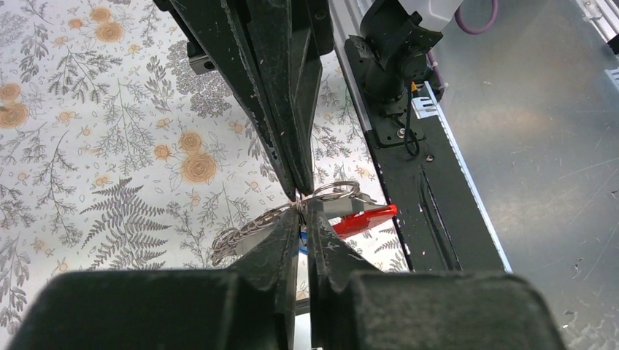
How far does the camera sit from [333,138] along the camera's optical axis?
0.452 m

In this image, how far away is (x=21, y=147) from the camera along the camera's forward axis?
15.94 inches

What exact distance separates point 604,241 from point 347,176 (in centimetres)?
36.4

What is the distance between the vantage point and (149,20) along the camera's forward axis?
503 millimetres

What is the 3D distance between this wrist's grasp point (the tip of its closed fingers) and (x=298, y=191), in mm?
19

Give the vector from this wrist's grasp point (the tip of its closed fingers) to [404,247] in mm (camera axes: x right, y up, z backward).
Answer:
(122, -71, -255)

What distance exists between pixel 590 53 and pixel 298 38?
679mm

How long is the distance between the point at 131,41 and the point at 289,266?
1.774 ft

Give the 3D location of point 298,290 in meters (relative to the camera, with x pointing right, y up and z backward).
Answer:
(-0.014, -0.130, -0.363)

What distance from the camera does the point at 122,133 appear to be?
1.396 ft

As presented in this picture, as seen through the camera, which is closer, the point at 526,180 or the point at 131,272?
the point at 131,272

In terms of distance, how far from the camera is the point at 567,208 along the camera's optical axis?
442 millimetres

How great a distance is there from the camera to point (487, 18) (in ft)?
1.874

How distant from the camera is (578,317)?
386mm

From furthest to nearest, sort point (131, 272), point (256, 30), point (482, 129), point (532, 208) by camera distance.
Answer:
point (482, 129) → point (532, 208) → point (256, 30) → point (131, 272)

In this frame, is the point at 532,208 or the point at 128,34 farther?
the point at 128,34

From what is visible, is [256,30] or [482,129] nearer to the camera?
[256,30]

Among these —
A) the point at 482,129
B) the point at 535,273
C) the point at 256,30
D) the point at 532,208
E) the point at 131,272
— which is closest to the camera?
the point at 131,272

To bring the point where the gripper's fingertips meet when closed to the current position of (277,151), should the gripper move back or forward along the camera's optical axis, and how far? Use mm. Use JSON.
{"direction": "back", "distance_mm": 21}

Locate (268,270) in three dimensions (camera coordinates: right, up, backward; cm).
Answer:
(-1.0, -2.2, -7.6)

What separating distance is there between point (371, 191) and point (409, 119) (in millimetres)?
110

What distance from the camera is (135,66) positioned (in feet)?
1.533

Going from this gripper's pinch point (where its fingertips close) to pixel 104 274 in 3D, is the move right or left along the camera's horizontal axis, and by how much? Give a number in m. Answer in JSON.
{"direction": "left", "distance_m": 0.020}

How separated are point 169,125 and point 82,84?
147 mm

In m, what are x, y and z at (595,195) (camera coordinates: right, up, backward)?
(0.416, -0.026, -0.454)

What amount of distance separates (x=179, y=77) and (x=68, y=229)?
251 millimetres

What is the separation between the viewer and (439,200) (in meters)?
0.427
